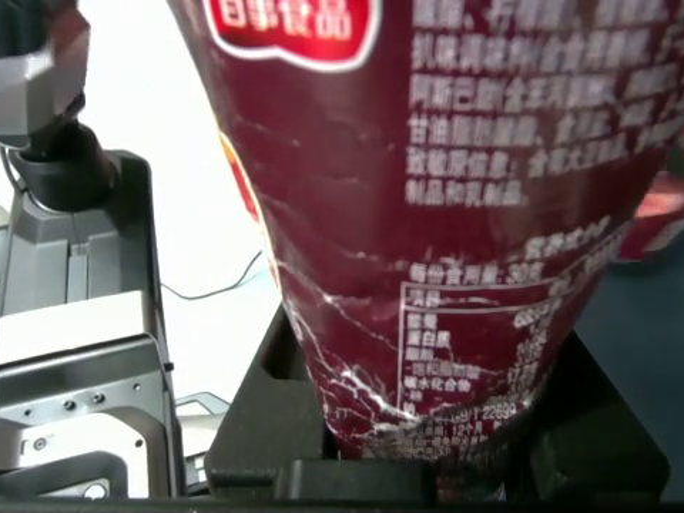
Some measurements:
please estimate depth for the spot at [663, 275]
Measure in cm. Roughly 32.6 cm from the viewpoint.
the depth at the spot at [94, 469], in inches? 16.2 in.
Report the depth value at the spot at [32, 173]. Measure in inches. About 19.2 in from the camera.
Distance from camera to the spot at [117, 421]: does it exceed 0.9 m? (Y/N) N.
